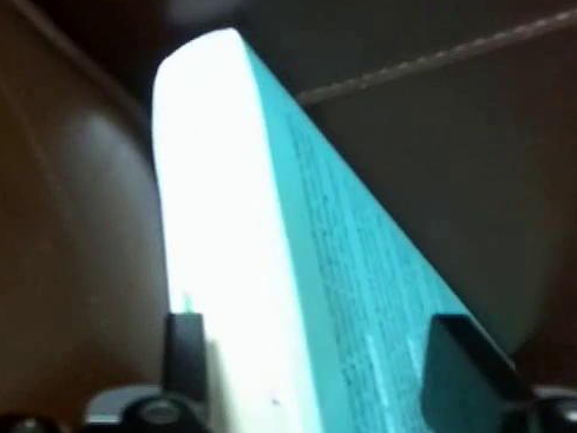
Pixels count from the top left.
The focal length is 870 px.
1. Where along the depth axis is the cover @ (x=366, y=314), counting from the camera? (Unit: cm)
20.2
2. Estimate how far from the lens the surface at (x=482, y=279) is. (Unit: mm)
333
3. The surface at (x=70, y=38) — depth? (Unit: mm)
221
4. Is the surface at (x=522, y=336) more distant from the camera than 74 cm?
no
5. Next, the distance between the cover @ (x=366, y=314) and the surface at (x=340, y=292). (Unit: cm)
1.2
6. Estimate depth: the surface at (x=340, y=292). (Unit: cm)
19.3
